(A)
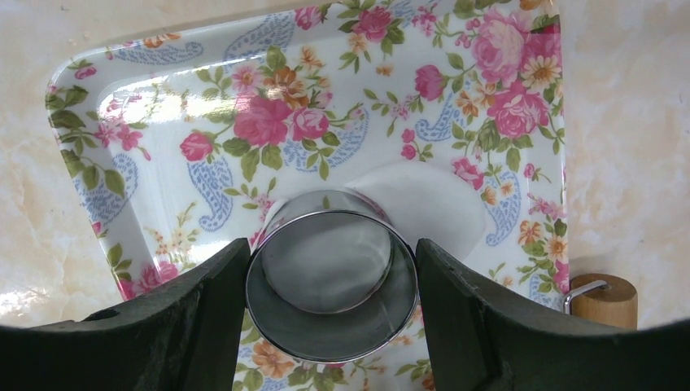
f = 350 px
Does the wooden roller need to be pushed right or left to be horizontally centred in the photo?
left

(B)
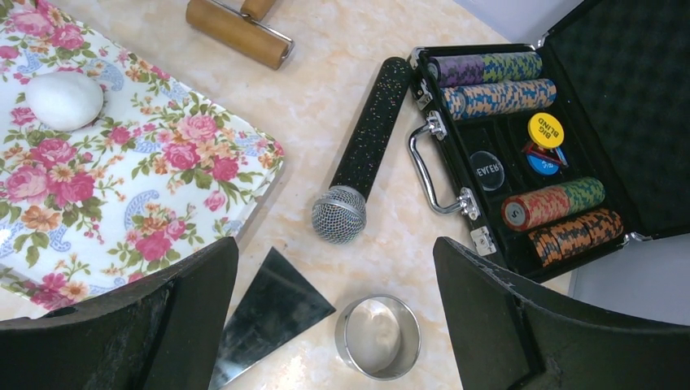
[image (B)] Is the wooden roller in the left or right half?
left

